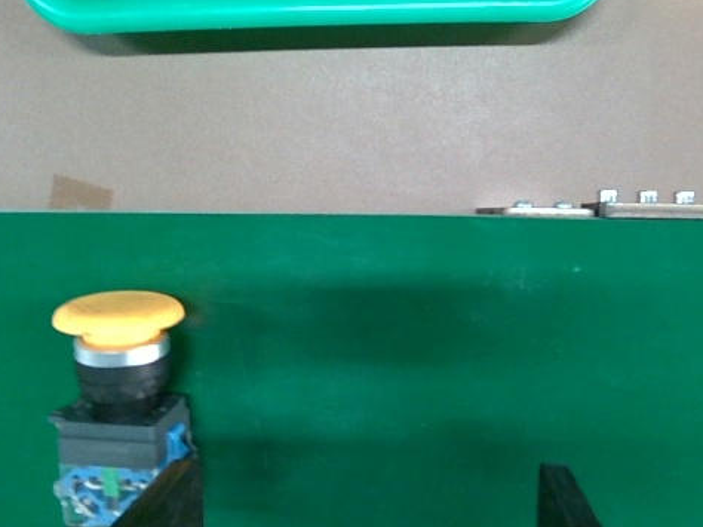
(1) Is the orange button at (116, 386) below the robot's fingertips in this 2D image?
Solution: No.
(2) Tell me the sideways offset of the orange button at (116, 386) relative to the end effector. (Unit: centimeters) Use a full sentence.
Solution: The left/right gap between the gripper fingers and the orange button at (116, 386) measures 8.6 centimeters to the left.
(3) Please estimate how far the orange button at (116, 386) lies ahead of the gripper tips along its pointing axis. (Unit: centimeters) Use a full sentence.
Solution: In the gripper's forward direction, the gap from the tips to the orange button at (116, 386) measures 2.6 centimeters.
